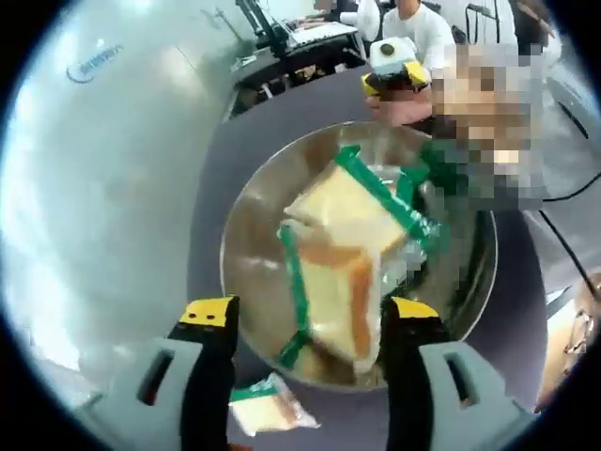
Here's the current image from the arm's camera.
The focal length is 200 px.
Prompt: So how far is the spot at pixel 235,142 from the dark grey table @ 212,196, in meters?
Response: around 0.229 m

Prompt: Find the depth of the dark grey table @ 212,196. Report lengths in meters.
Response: around 0.520 m

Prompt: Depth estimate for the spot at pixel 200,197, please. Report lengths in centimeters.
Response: around 55.3 cm

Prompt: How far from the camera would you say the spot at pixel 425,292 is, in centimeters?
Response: around 21.5 cm

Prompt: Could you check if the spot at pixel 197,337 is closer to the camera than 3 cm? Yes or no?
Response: no

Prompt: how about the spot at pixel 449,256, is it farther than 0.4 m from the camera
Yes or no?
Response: no

